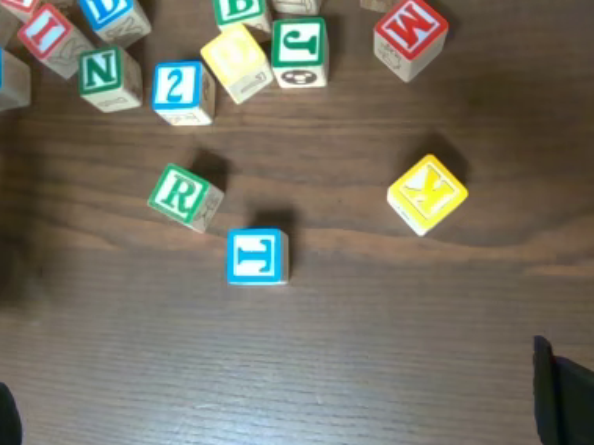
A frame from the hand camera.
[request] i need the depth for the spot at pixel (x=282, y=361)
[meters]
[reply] Approximately 0.301 m
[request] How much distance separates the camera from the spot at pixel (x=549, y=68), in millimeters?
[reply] Approximately 304 mm
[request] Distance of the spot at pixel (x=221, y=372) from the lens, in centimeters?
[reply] Approximately 30.5 cm
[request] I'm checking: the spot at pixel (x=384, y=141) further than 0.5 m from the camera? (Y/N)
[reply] N
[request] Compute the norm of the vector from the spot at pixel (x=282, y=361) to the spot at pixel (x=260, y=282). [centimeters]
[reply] Approximately 5.5 cm
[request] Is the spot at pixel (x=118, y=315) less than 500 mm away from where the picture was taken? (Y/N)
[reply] Y
